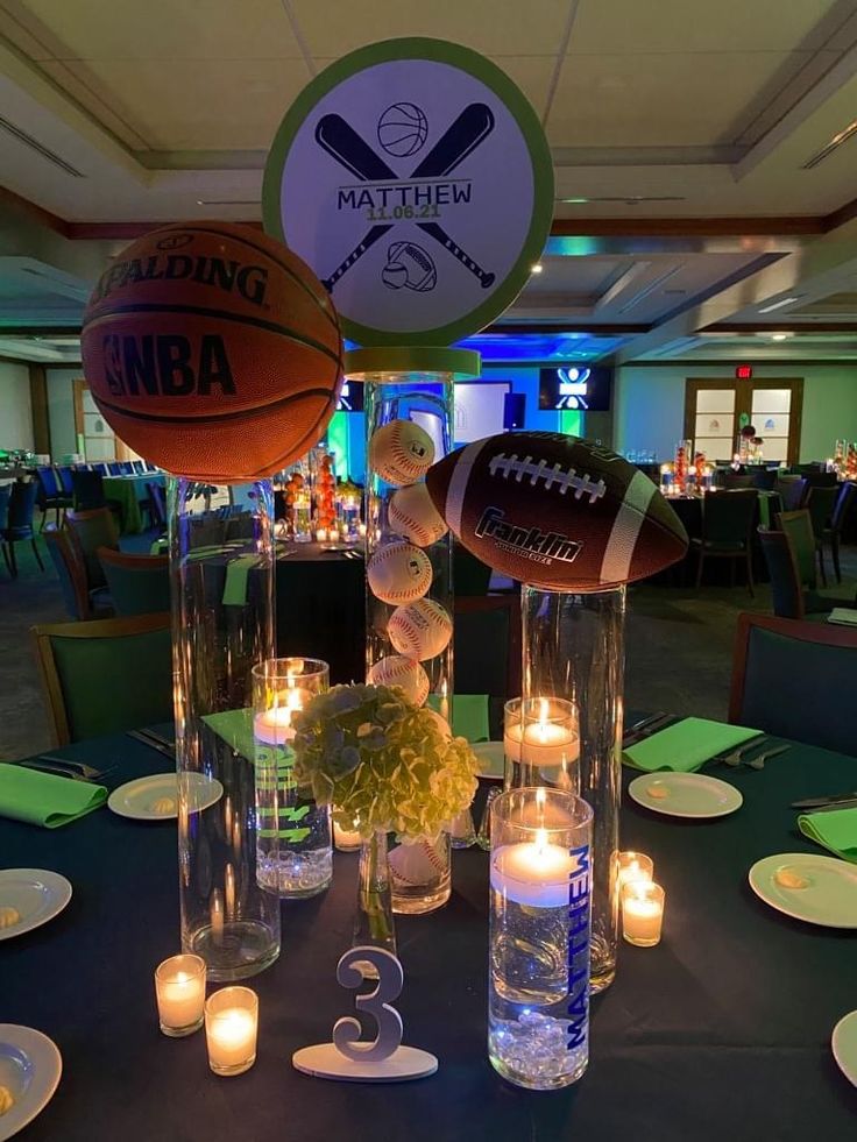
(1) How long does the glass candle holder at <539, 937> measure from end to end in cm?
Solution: I'd guess 24.9 cm.
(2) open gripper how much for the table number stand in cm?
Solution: Just about 11.6 cm.
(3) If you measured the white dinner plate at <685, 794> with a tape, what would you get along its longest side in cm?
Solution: It comes to about 14.8 cm.
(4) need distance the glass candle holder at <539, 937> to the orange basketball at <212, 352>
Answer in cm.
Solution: ~59.1 cm
